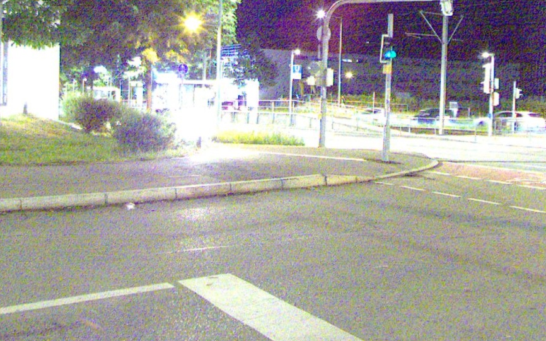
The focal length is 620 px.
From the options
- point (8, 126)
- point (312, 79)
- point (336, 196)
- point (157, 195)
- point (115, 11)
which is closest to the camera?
point (157, 195)

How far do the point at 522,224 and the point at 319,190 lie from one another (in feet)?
9.61

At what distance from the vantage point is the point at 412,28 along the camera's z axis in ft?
126

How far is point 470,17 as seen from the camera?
38576 millimetres

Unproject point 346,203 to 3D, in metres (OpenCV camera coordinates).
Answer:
(0.94, 0.41, 8.57)

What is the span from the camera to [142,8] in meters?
31.6

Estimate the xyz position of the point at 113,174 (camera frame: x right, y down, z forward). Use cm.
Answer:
(-232, 7, 888)

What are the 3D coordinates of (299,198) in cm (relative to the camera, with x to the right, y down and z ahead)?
(33, 37, 872)

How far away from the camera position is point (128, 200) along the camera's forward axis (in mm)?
8030

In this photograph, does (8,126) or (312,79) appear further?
(312,79)

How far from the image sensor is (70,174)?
8727 mm

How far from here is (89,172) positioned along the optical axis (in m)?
8.94

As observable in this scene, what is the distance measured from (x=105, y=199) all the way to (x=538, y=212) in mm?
5654

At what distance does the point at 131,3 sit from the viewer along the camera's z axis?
94.2ft

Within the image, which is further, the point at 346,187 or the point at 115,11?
the point at 115,11

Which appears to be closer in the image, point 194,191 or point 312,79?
point 194,191

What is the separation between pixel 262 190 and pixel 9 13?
23.2 ft

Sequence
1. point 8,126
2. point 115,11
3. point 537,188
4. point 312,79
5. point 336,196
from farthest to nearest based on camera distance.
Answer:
1. point 115,11
2. point 312,79
3. point 8,126
4. point 537,188
5. point 336,196

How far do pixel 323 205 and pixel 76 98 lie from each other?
1063cm

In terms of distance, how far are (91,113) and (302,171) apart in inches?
334

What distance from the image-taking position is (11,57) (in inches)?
769

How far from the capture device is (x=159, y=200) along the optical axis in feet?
26.6

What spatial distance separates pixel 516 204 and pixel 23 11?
983 cm
